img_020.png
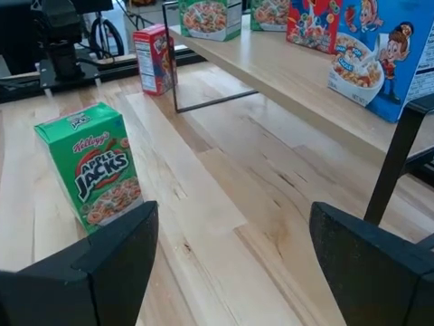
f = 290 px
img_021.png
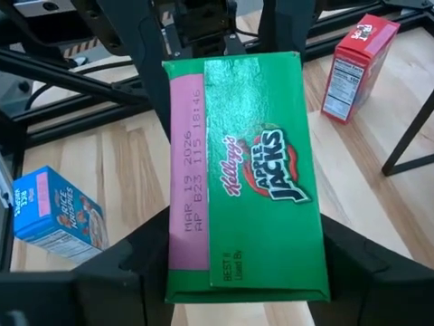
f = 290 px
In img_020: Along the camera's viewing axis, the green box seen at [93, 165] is 28.1cm out.
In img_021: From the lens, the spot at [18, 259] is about 40.2cm away.
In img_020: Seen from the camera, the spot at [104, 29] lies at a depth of 143.3cm.
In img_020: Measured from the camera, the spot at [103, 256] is 6.3cm away.
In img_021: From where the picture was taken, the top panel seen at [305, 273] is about 7.3cm away.
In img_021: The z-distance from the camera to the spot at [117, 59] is 58.9cm.
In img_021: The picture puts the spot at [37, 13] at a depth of 13.2cm.
